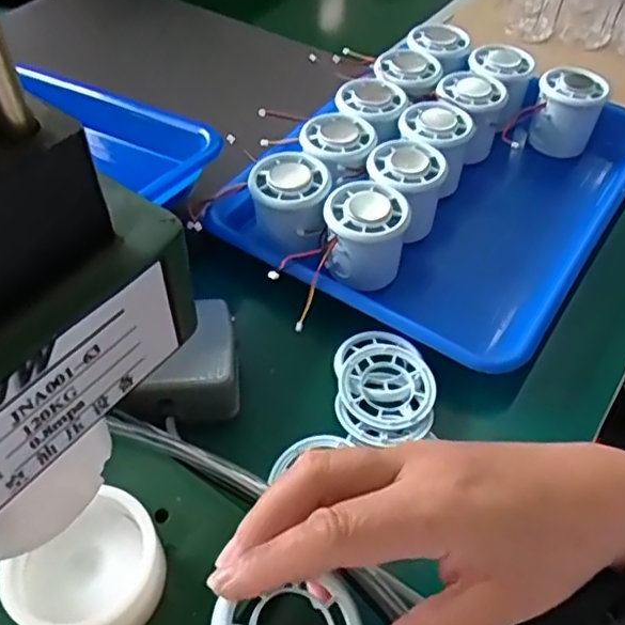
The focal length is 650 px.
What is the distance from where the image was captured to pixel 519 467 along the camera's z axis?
0.236m

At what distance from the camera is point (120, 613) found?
0.256m

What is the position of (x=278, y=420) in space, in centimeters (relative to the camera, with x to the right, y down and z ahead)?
(-2.0, 6.4, 38.7)

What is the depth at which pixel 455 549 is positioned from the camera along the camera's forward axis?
0.214 m

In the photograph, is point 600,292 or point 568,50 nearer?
point 568,50

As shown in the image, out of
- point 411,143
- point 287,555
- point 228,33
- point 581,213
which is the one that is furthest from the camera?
point 228,33

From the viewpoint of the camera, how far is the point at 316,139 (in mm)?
475

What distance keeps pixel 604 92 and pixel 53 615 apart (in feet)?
1.714

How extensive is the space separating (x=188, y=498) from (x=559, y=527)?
168mm

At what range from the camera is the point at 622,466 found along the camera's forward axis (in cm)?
26.3

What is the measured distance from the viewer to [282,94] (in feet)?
1.927

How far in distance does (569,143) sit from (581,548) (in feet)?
1.341

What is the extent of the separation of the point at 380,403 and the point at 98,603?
189 millimetres

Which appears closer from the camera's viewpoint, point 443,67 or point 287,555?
point 287,555

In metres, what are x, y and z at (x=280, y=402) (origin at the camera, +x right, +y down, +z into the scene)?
(-0.019, 0.055, 0.395)

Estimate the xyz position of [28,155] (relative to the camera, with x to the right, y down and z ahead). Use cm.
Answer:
(-5.1, -2.8, 11.7)

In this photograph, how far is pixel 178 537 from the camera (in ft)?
0.977

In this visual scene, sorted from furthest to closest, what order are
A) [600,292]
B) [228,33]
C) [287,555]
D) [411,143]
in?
[600,292] > [228,33] > [411,143] > [287,555]

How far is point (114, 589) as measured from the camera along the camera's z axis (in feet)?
0.856

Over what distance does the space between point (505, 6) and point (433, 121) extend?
1.016 feet

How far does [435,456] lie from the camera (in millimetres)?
232

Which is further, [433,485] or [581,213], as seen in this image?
[581,213]

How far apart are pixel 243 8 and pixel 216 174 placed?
0.556 meters
